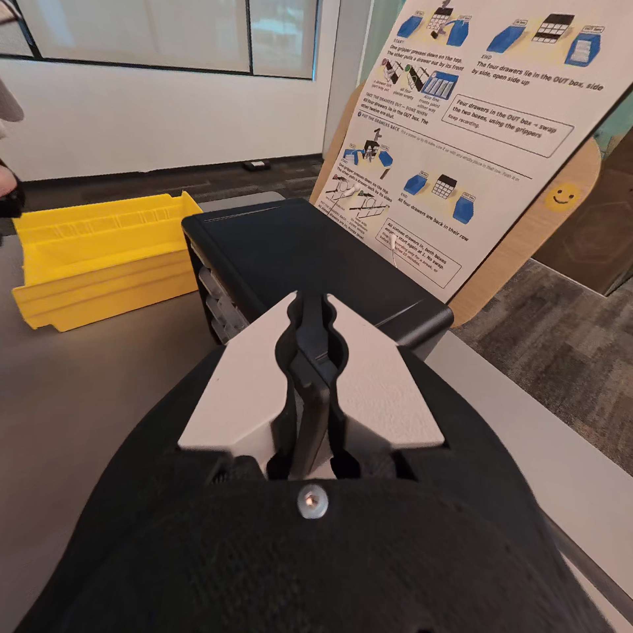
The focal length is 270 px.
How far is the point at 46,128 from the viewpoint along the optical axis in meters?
1.929

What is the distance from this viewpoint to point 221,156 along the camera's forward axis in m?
2.730

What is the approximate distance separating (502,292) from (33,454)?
7.502 feet

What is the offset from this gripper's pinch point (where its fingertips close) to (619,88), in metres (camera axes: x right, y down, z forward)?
(0.256, -0.178, 0.069)

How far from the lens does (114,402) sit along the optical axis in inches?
14.09

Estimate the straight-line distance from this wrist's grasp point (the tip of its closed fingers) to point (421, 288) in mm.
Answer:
148

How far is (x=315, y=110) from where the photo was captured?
3.026 metres

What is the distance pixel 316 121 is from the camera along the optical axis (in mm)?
3115

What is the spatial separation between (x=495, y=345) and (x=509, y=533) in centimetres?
176.8

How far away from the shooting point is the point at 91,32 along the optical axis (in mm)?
1821

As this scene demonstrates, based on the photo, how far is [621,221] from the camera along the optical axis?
5.803ft

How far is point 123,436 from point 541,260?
2.871 m

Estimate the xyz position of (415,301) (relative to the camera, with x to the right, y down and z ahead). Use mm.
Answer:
(91, -13, 244)

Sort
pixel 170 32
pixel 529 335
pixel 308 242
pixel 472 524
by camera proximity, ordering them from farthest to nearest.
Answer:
pixel 170 32 → pixel 529 335 → pixel 308 242 → pixel 472 524

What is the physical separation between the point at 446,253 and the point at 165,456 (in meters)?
0.350

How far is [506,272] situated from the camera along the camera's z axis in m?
0.292

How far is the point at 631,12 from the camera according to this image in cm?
21.9

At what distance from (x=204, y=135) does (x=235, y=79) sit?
54.6 centimetres

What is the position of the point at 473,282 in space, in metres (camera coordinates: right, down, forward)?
(0.186, -0.040, 0.314)

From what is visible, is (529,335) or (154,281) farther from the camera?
(529,335)

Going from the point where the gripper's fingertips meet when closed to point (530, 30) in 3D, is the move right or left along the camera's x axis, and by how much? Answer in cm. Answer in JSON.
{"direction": "right", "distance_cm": 21.3}

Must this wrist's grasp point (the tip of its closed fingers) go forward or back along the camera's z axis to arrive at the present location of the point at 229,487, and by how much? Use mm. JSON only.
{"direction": "back", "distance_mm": 101}

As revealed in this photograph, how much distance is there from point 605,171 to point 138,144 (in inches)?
138.15

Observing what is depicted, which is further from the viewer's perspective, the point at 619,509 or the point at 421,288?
the point at 619,509

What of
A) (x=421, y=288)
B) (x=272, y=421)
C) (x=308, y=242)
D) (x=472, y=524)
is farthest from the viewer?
(x=308, y=242)

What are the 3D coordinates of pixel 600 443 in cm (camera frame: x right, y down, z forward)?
(125.6, 56.2, 117.4)

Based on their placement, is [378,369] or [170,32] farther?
[170,32]
